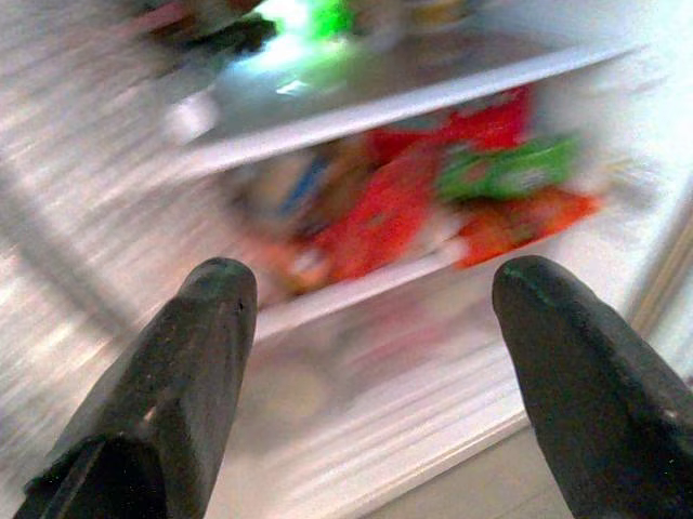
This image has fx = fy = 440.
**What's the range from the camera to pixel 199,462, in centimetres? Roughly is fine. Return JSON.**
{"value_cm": 7}

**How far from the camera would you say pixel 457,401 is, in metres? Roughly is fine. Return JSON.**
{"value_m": 0.72}

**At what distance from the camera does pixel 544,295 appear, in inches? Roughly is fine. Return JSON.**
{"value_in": 3}

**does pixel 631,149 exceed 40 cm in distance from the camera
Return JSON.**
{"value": true}

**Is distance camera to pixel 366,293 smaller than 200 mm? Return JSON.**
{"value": false}

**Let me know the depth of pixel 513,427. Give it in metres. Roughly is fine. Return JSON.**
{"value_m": 0.69}

